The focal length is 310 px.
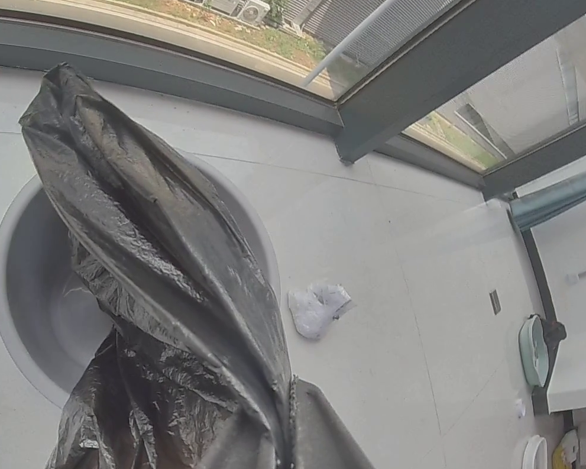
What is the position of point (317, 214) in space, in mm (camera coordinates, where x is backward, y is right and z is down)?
(-719, 58, -47)

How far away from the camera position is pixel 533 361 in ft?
4.432

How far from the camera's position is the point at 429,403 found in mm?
762

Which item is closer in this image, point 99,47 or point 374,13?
point 99,47

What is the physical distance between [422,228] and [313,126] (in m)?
0.552

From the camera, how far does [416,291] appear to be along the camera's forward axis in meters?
0.893

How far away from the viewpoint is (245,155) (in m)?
0.637

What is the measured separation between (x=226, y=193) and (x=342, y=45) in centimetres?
58.1

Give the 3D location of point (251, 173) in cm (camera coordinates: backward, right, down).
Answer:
(-63.1, -8.6, -12.7)

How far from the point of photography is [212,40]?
55.0 centimetres

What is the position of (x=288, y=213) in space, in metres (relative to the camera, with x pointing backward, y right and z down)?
(-0.661, -0.009, -0.046)

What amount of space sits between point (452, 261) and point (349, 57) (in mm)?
857

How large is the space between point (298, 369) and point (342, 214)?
39.9cm

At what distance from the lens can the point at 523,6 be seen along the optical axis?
45.7cm

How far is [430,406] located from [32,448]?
89.6cm

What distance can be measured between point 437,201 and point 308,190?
0.787m

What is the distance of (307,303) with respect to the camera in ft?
1.822

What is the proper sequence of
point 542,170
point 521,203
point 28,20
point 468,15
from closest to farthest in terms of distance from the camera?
point 28,20, point 468,15, point 542,170, point 521,203

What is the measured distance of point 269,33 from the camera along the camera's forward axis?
571mm

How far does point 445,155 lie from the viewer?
54.96 inches

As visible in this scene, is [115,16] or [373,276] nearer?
[115,16]

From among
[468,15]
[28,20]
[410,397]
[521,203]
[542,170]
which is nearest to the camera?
[28,20]

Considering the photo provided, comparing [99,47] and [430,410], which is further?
[430,410]
